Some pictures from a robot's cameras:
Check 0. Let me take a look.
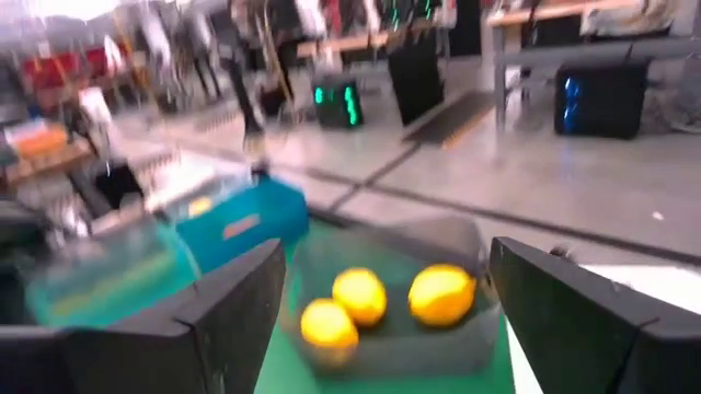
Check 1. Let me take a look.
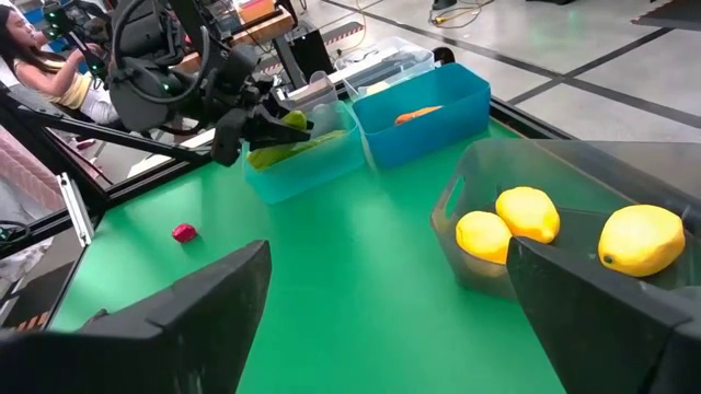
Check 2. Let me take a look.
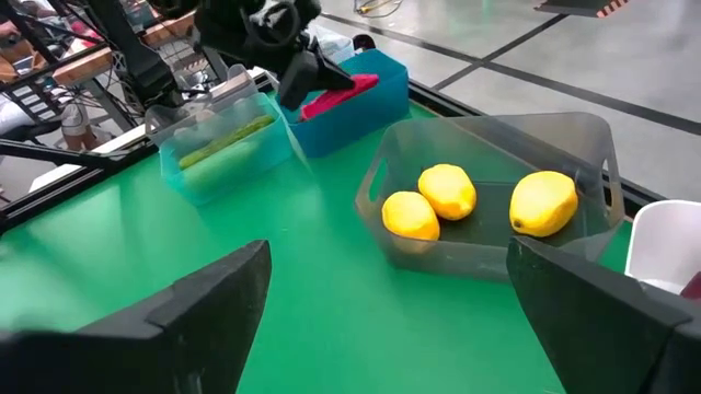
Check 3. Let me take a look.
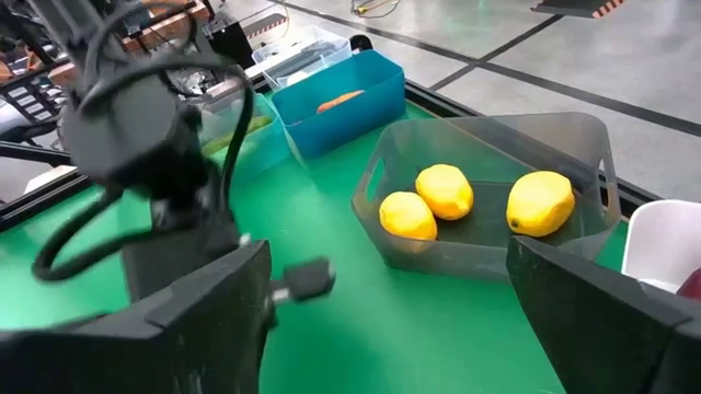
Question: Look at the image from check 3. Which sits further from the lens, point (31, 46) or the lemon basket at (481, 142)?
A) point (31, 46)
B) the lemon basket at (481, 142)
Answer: A

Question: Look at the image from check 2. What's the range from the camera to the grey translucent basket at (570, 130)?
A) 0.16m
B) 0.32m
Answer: B

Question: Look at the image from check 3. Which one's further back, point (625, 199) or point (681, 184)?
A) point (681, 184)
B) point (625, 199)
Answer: A

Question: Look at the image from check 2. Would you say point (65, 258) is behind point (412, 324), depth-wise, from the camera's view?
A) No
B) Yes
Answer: B

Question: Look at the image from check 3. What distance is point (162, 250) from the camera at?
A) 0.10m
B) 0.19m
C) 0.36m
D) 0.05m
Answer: B

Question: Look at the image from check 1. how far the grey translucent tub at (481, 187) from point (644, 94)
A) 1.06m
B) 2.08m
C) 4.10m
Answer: B

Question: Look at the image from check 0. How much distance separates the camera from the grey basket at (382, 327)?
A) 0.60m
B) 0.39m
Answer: B

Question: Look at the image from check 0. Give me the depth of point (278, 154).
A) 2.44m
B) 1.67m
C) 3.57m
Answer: C

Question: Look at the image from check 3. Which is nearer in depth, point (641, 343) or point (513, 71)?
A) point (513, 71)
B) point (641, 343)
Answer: B

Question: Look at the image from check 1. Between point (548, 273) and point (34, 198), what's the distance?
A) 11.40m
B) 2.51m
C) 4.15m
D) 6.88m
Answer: C

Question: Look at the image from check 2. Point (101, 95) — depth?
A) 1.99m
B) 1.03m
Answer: A

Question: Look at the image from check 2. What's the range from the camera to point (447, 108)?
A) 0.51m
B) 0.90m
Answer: A

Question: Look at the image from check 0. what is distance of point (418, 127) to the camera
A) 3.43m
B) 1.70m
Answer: A

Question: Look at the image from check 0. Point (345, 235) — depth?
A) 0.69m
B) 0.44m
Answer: B

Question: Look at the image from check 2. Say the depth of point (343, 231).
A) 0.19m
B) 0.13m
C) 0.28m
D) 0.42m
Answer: D

